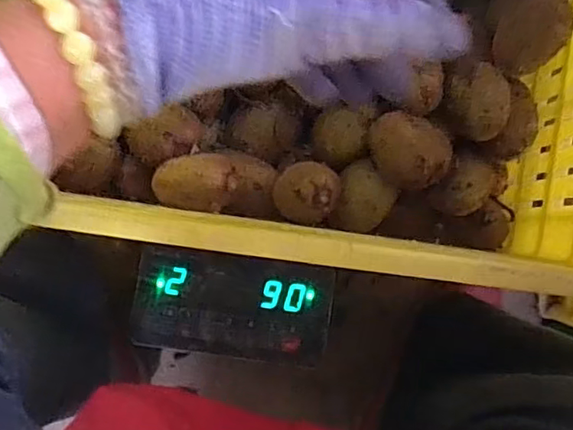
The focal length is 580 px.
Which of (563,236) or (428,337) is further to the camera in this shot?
(428,337)

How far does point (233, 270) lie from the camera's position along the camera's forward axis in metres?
0.579

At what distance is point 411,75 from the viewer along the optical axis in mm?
436

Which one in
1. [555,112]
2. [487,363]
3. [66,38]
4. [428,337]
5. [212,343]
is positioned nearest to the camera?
[66,38]

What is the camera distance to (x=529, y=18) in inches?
17.05

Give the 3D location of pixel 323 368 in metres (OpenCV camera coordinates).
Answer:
(0.043, 0.180, 0.674)

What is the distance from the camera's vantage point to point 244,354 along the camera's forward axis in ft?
1.896

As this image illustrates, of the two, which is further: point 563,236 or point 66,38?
point 563,236

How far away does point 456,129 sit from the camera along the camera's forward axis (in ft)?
1.482

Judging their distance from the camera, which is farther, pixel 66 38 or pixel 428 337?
pixel 428 337

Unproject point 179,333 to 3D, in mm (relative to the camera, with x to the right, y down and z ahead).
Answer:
(-107, 118, 575)

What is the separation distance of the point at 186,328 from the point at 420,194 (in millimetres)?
267

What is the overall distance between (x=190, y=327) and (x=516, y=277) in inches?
14.34

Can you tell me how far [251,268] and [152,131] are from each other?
0.185 metres

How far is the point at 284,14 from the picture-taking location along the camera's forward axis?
0.194m

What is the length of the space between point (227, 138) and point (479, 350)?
26.6 cm

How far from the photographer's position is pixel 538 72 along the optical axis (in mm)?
481

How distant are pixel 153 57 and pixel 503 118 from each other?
0.330 m

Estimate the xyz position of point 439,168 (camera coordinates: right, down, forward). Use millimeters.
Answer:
(112, -34, 423)

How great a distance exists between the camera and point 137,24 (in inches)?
7.10

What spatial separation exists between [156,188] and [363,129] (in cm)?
17.0

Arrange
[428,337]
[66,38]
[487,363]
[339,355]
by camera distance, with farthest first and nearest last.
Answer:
1. [339,355]
2. [428,337]
3. [487,363]
4. [66,38]

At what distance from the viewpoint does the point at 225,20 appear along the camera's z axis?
0.190 meters
